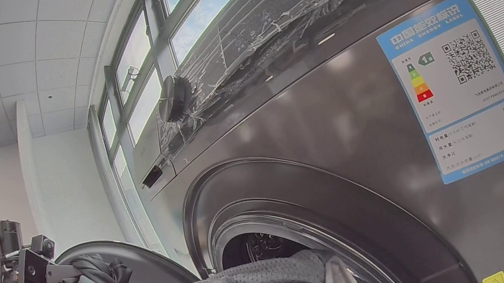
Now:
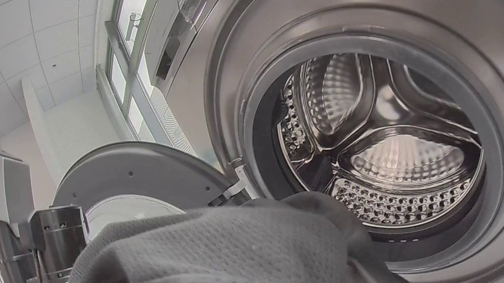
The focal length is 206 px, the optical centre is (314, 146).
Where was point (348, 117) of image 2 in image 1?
hidden
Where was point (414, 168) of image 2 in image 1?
hidden
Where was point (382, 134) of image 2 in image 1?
hidden
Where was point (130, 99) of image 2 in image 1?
[118, 146]
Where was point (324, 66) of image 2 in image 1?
hidden
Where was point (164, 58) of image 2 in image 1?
[149, 175]
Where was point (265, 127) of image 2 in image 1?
[234, 252]
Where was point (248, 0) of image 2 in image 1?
[215, 172]
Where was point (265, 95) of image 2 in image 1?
[231, 240]
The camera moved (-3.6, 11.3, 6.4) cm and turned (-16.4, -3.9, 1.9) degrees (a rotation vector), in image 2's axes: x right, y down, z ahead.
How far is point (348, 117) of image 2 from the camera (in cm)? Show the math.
Match in image 1: hidden, so can't triangulate
Depth by eye ≈ 51.2 cm
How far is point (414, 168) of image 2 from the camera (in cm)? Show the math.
Match in image 1: hidden, so can't triangulate
Depth by eye ≈ 46.9 cm
